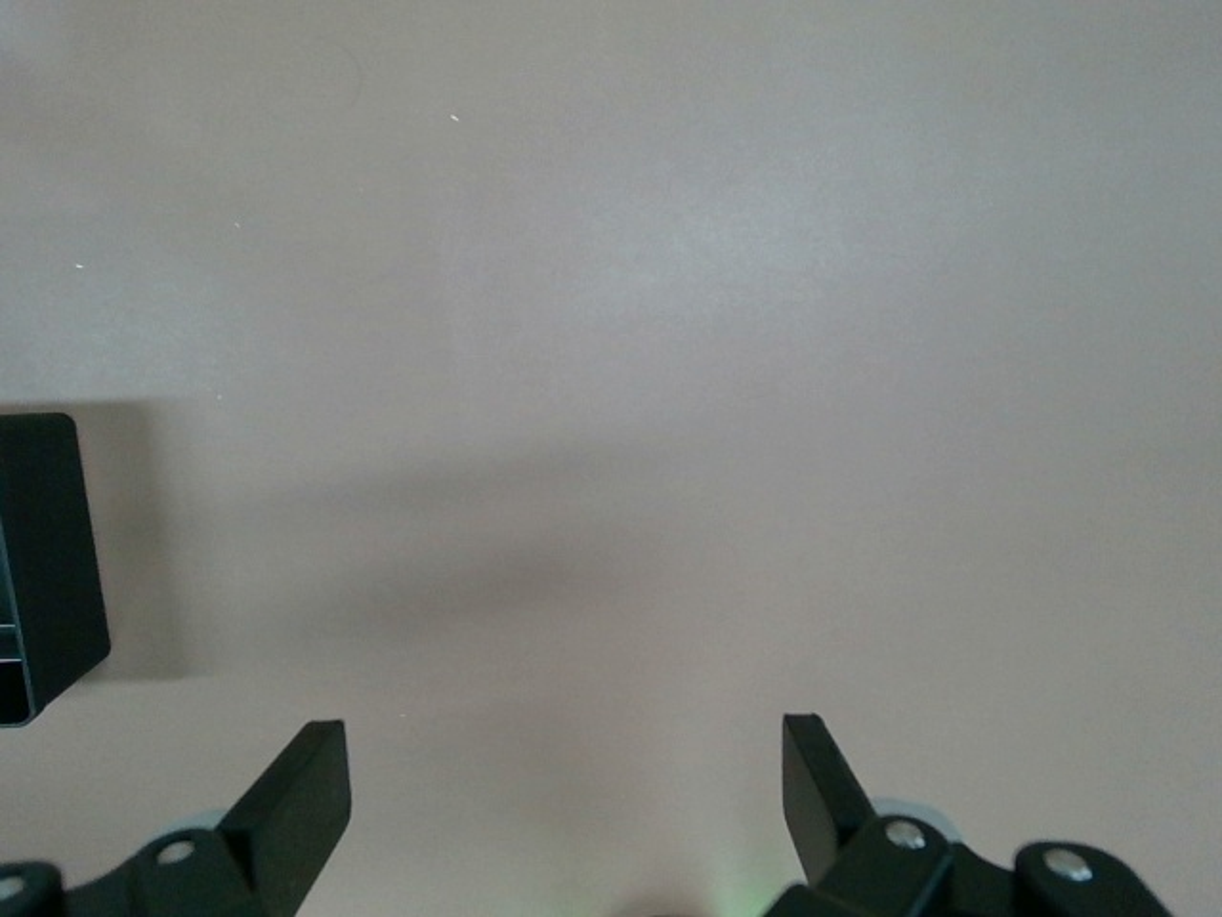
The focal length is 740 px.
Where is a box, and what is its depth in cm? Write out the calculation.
Position in the image: (44, 564)
Opposite edges: (55, 413), (55, 698)
Size in pixels = 698 - 413 = 285 px
Physical size ≈ 22.9 cm
Depth = focal length × physical size / size in pixels = 740 × 22.9 / 285 = 59.5 cm
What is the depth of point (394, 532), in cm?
63.9
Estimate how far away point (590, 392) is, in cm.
61.6
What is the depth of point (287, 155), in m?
0.59
